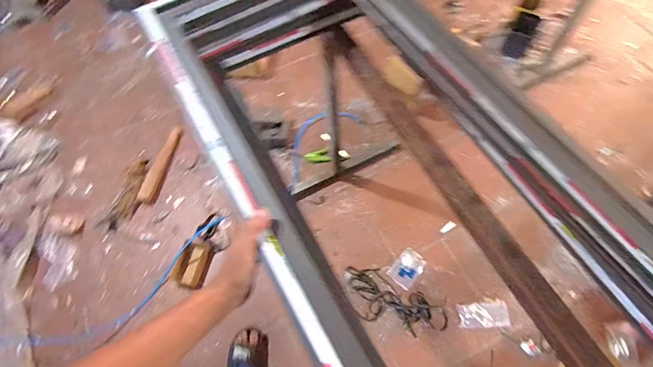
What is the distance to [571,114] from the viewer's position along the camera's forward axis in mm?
1850

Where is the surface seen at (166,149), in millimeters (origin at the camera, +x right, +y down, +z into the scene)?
(-754, -158, 1721)

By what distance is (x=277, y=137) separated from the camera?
1719 millimetres

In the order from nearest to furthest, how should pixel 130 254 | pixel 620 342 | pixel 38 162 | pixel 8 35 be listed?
pixel 620 342
pixel 130 254
pixel 38 162
pixel 8 35

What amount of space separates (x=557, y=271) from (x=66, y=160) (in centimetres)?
215.5

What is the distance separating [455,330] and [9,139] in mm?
2146

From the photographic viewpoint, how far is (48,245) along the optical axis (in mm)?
1514

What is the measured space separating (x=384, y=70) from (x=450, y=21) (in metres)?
0.828

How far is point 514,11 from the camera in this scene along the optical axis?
189.4 centimetres

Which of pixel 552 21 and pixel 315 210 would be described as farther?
pixel 552 21

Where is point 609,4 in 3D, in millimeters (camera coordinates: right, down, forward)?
(1583, -1002, 2043)

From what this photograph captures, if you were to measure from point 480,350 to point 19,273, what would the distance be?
1.792 m

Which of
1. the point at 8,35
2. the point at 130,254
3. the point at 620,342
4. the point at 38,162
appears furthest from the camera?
the point at 8,35

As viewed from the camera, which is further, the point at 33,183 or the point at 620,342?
the point at 33,183

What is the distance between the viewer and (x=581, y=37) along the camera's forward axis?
1928 millimetres

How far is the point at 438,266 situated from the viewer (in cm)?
142.4

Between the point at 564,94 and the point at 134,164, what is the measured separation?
2.119 metres

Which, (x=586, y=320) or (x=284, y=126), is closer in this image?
(x=586, y=320)

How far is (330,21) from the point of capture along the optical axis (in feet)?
2.780

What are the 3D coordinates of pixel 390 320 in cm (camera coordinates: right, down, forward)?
(23.9, 51.7, 137.3)

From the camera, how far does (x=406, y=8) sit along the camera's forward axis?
2.251ft

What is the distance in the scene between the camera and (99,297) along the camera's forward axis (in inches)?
56.70

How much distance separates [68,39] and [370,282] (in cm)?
226.6
